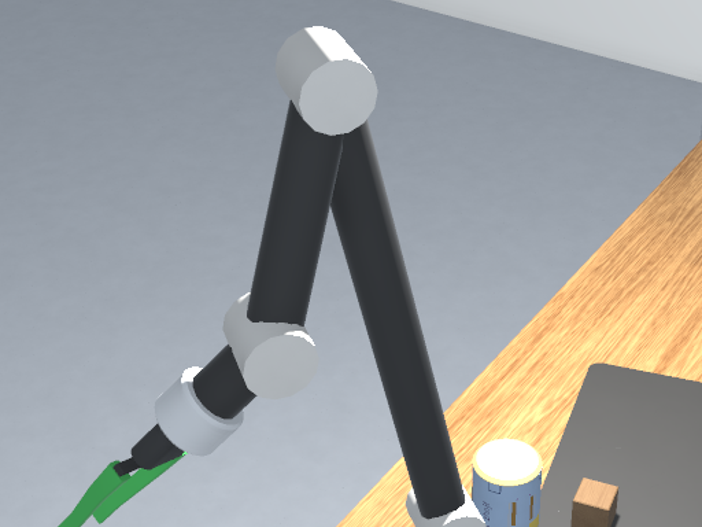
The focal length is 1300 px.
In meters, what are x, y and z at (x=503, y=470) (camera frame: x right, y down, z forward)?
(0.161, 0.217, 1.358)

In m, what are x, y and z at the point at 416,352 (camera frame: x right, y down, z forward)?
(0.057, 0.078, 1.138)

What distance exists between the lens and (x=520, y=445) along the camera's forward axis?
1390 millimetres

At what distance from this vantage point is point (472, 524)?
125.7 centimetres

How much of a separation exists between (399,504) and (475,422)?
0.563ft

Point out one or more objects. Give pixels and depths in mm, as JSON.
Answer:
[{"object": "block", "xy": [594, 507], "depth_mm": 1406}, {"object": "can", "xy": [507, 494], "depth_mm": 1351}]

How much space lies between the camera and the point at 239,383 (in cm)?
103.6

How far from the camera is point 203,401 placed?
41.31 inches

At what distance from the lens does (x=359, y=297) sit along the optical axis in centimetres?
110.6

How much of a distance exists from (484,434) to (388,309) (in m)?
0.523

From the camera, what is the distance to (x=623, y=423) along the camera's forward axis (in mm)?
1582

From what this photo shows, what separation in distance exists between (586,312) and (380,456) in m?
1.156

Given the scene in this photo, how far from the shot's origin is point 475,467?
136.8cm

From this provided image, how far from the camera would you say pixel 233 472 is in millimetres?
2830
